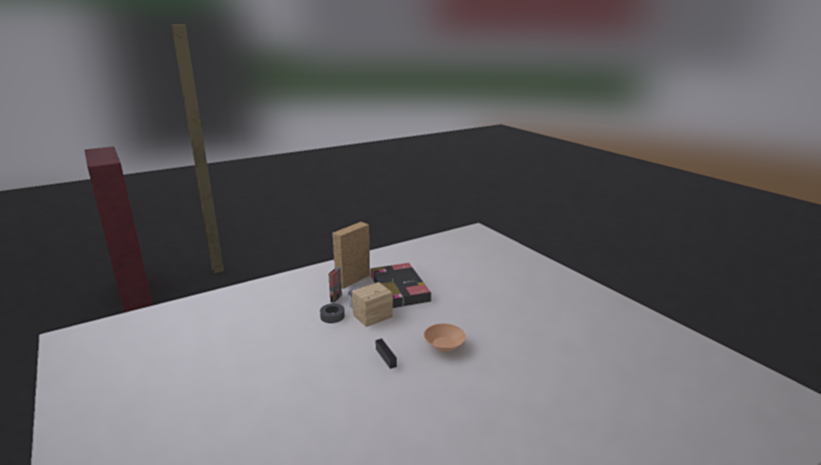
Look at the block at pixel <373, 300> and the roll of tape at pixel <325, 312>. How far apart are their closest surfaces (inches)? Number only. 0.8
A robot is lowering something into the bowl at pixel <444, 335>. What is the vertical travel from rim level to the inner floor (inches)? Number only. 0.9
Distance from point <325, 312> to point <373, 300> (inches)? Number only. 4.7
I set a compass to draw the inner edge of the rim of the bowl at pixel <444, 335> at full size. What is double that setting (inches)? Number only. 3.3
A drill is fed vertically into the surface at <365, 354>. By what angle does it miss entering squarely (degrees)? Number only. 0
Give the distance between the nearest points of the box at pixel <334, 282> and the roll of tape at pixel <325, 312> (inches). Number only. 1.2
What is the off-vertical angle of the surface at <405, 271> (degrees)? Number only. 90
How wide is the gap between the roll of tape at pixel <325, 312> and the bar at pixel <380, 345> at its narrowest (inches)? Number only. 5.3
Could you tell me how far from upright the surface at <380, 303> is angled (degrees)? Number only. 0
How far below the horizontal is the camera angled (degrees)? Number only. 23
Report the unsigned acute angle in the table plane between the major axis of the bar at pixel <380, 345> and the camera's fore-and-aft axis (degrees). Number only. 27
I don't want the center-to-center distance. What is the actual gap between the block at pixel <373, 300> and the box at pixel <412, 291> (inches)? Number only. 0.5
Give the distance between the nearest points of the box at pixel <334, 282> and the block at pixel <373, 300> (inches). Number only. 3.0
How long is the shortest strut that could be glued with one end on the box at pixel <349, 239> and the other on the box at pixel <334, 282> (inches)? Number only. 1.2
